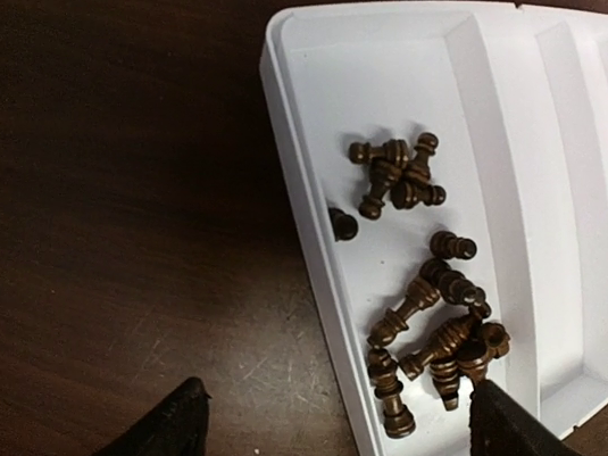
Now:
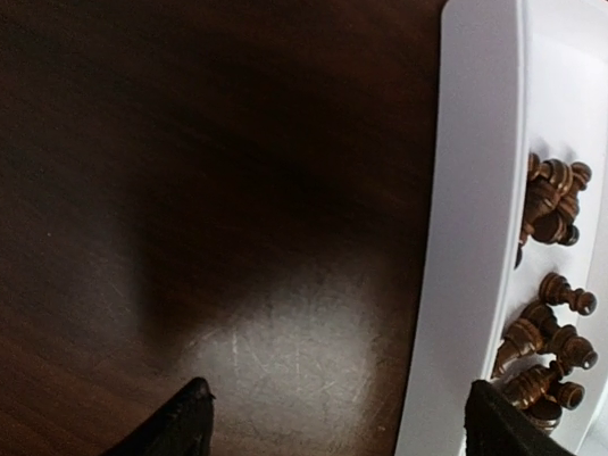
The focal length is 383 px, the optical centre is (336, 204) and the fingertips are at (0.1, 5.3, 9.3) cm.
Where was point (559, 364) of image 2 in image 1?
[475, 309]
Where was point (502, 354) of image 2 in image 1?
[402, 310]
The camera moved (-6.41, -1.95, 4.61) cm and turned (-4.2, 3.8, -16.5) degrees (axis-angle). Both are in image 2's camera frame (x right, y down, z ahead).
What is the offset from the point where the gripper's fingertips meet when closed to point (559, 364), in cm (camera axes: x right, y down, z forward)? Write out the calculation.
Match in image 1: (475, 309)
Lens distortion: too large to triangulate
Estimated depth ≈ 15.4 cm
Right of the camera ≈ 10.9 cm
Down from the camera ≈ 7.8 cm
Offset = (right, down, depth) - fingertips = (10.9, 7.8, 15.4) - (0.1, 5.3, 9.3) = (10.8, 2.5, 6.1) cm
Between the fingers? no
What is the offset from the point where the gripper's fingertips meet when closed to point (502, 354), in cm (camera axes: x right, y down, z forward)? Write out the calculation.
Match in image 1: (402, 310)
Lens distortion: too large to triangulate
Estimated depth ≈ 14.5 cm
Right of the camera ≈ 7.1 cm
Down from the camera ≈ 6.4 cm
Offset = (right, down, depth) - fingertips = (7.1, 6.4, 14.5) - (0.1, 5.3, 9.3) = (7.0, 1.1, 5.2) cm
Between the fingers? no
